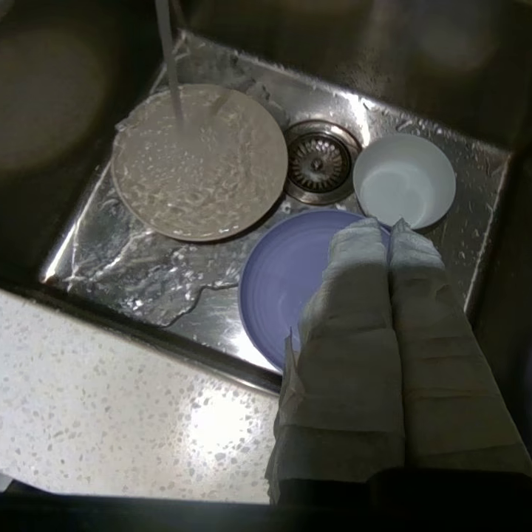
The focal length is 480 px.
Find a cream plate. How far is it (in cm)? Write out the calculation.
Location: (199, 160)
Edge pixels: (139, 104), (260, 219)
Apparent size = √((260 − 139)² + (219 − 104)²) = 167 px
Physical size ≈ 19.9 cm
Depth = focal length × physical size / apparent size = 480 × 19.9 / 167 = 57.2 cm
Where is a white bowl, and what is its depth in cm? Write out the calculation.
Location: (405, 180)
Edge pixels: (353, 172), (456, 189)
Apparent size = √((456 − 353)² + (189 − 172)²) = 104 px
Physical size ≈ 12.4 cm
Depth = focal length × physical size / apparent size = 480 × 12.4 / 104 = 57.2 cm
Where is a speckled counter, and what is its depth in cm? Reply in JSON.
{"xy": [9, 355], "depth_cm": 29.5}
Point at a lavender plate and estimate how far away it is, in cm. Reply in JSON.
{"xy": [286, 270], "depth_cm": 53.0}
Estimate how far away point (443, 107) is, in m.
0.590
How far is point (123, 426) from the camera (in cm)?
29.1
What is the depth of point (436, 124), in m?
0.615
